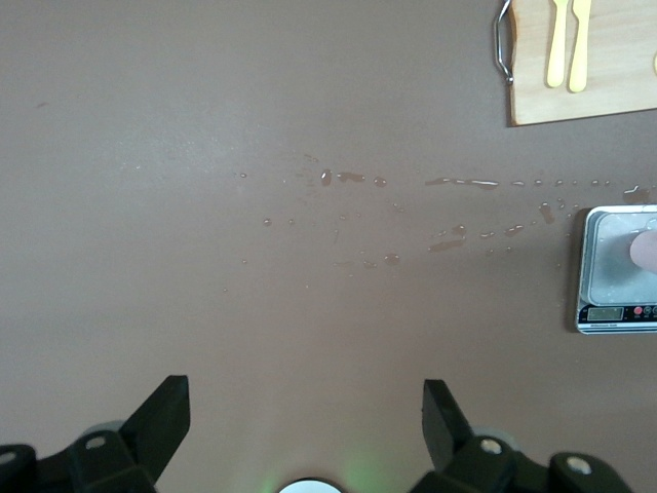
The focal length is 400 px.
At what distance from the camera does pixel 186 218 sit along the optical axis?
0.62 m

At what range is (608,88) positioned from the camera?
0.56 meters

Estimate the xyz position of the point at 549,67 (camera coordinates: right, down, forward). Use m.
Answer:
(0.306, -0.257, 0.553)

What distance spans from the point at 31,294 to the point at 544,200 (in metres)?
0.84

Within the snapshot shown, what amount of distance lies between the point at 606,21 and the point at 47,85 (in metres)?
0.80

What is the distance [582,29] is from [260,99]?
45.9cm

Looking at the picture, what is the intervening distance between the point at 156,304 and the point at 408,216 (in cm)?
43.3

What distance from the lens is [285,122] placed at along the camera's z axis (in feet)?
1.94

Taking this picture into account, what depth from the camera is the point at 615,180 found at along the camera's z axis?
60.1 cm

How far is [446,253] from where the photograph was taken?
62.9 cm

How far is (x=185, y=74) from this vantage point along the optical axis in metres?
0.58

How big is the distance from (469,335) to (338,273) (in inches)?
9.51

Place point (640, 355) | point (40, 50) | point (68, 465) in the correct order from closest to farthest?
1. point (68, 465)
2. point (40, 50)
3. point (640, 355)

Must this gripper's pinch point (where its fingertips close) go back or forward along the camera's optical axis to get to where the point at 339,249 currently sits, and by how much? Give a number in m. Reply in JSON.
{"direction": "forward", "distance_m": 0.466}

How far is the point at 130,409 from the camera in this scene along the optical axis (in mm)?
695

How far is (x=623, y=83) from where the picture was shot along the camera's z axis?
557 mm

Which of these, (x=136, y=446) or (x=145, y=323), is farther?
(x=145, y=323)

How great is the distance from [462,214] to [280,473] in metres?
0.56

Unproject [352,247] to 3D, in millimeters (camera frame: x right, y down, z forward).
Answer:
(33, -6, 629)

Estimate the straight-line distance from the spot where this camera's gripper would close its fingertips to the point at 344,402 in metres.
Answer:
0.56

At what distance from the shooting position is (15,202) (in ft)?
2.04

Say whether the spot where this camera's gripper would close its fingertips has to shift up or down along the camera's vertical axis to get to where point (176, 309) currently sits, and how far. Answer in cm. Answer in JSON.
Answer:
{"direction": "down", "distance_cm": 3.5}

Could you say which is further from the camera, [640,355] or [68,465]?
[640,355]

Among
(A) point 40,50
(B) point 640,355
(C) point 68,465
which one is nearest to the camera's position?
(C) point 68,465

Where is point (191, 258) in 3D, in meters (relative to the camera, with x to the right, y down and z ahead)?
(-0.225, 0.012, 0.637)

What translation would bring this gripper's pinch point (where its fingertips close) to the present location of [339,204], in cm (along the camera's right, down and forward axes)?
(2.2, -13.3, 45.2)

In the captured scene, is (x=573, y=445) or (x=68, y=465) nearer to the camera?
(x=68, y=465)
